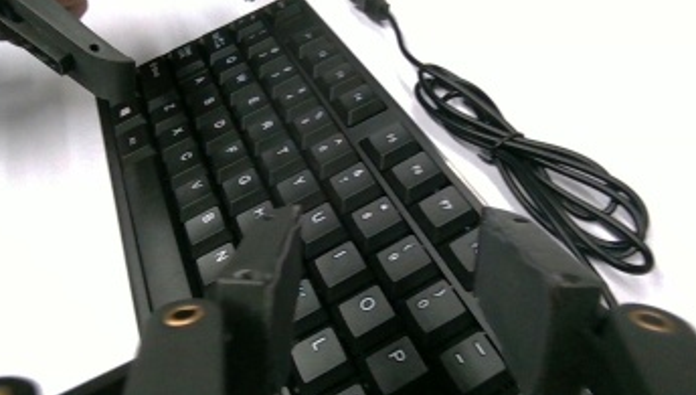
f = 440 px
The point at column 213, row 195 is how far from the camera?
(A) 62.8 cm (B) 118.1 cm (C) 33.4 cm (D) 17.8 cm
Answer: (D)
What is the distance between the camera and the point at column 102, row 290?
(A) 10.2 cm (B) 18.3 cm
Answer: (B)
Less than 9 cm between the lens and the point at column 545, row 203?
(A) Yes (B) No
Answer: (B)
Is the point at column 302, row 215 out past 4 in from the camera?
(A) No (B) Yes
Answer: (B)
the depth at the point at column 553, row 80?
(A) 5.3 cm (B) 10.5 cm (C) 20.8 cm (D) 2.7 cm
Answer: (C)
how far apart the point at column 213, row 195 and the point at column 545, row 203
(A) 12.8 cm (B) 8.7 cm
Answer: (A)
